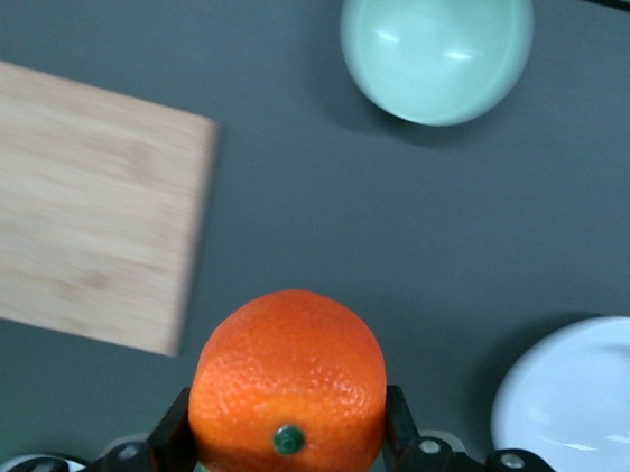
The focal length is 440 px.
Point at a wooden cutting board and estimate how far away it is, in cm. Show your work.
Position in the image: (83, 179)
Edge pixels: (40, 325), (92, 88)
Size in pixels = sqrt((92 - 40)^2 + (325 - 88)^2) = 243 px
Actual size: about 23.9 cm
Distance from the camera = focal length * actual size / size in pixels = 440 * 23.9 / 243 = 43.3 cm
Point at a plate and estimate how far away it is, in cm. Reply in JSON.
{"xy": [586, 401], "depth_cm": 46.7}
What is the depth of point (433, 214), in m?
0.422
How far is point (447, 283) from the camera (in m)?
0.441
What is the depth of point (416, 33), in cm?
37.2
